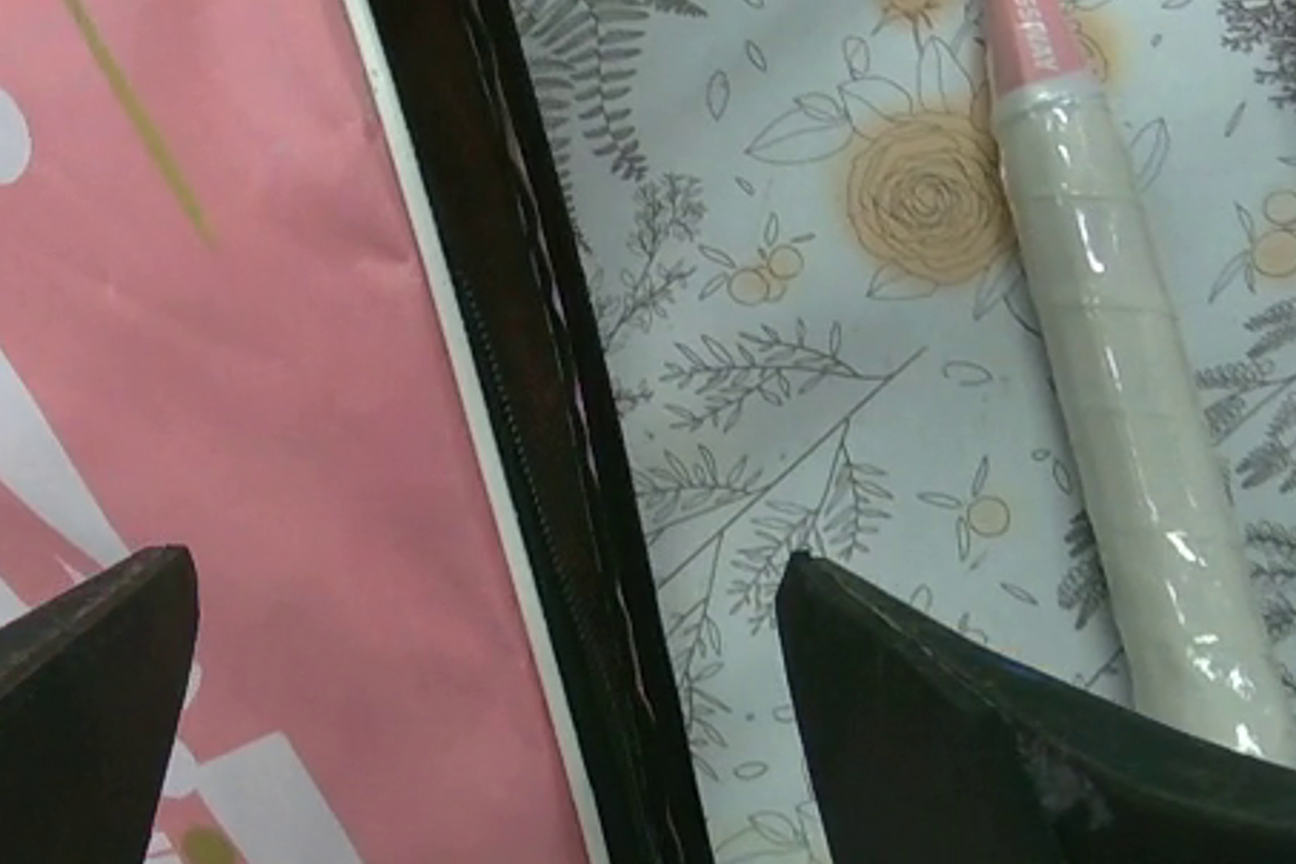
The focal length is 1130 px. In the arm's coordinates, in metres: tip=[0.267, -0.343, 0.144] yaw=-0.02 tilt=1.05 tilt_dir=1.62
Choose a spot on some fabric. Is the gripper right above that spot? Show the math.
Fabric: at (15, 276)
Going straight down, the gripper lands at: (554, 604)
Offset right in the picture ≈ -0.080 m
Offset up in the picture ≈ 0.050 m
Picture right, in the arm's axes = (cos(yaw), sin(yaw)) = (cos(-0.02), sin(-0.02)) = (1.000, -0.020)
Picture up, in the arm's axes = (-sin(yaw), cos(yaw)) = (0.020, 1.000)
Move = offset right × picture right + offset up × picture up = -0.080 × (1.000, -0.020) + 0.050 × (0.020, 1.000) = (-0.079, 0.052) m
Target = tip + move = (0.267, -0.343) + (-0.079, 0.052) = (0.188, -0.291) m
Distance to move = √((-0.079)² + 0.052²) = 0.095 m
Lined up (within 0.02 m)? 0.095 ≥ 0.02, so no
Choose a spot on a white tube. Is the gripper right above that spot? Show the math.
White tube: at (1171, 547)
Going straight down, the gripper lands at: (554, 604)
Offset right in the picture ≈ 0.130 m
Offset up in the picture ≈ 0.011 m
Picture right, in the arm's axes = (cos(yaw), sin(yaw)) = (cos(-0.02), sin(-0.02)) = (1.000, -0.020)
Picture up, in the arm's axes = (-sin(yaw), cos(yaw)) = (0.020, 1.000)
Move = offset right × picture right + offset up × picture up = 0.130 × (1.000, -0.020) + 0.011 × (0.020, 1.000) = (0.130, 0.008) m
Target = tip + move = (0.267, -0.343) + (0.130, 0.008) = (0.397, -0.335) m
Distance to move = √(0.130² + 0.008²) = 0.130 m
Lined up (within 0.02 m)? 0.130 ≥ 0.02, so no
